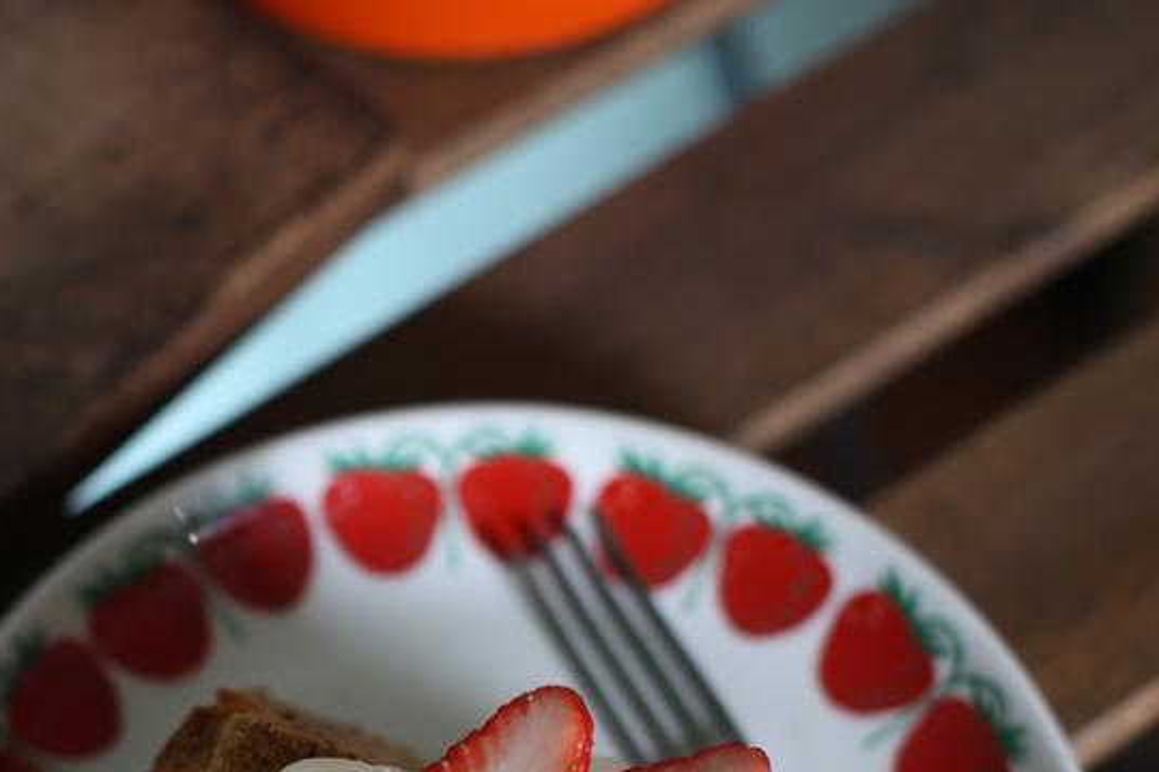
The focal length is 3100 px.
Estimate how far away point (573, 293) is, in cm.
51.1
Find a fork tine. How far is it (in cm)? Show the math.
Location: (663, 641)
Endpoints: (590, 515), (725, 740)
Span in the image = sqrt((725 - 590)^2 + (740 - 515)^2) = 262 px
True span ≈ 4.0 cm
Distance = focal length * true span / span in the image = 3100 * 4.0 / 262 = 47.3 cm
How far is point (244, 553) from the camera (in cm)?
47.4
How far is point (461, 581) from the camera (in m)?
0.475
